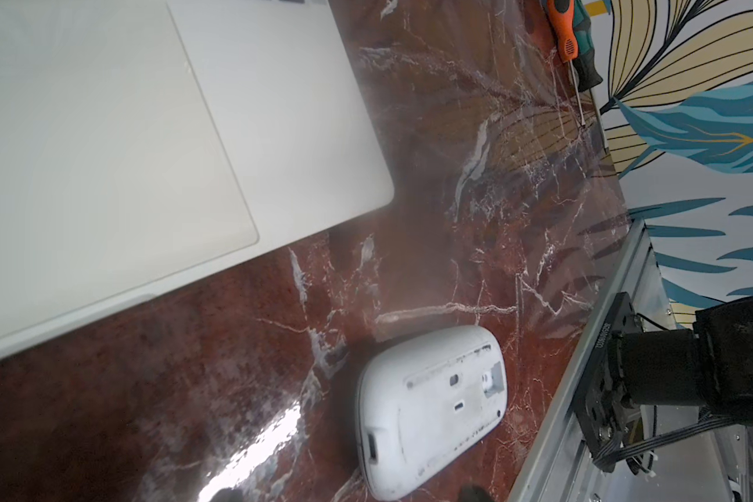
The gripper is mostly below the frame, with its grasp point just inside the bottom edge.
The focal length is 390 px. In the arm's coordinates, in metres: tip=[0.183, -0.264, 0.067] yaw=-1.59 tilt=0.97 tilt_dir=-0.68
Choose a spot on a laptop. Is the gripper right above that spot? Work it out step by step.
Laptop: at (79, 119)
Spot straight below the gripper: (241, 467)
Error right in the picture ≈ -0.062 m
Error up in the picture ≈ 0.095 m
Picture right, in the arm's axes = (cos(yaw), sin(yaw)) = (cos(-1.59), sin(-1.59)) = (-0.019, -1.000)
Picture up, in the arm's axes = (-sin(yaw), cos(yaw)) = (1.000, -0.019)
Move = error right × picture right + error up × picture up = -0.062 × (-0.019, -1.000) + 0.095 × (1.000, -0.019) = (0.096, 0.060) m
Target = tip + move = (0.183, -0.264) + (0.096, 0.060) = (0.279, -0.204) m
Length of the move = √(0.096² + 0.060²) = 0.113 m
Lined up (within 0.02 m)? 0.113 ≥ 0.02, so no
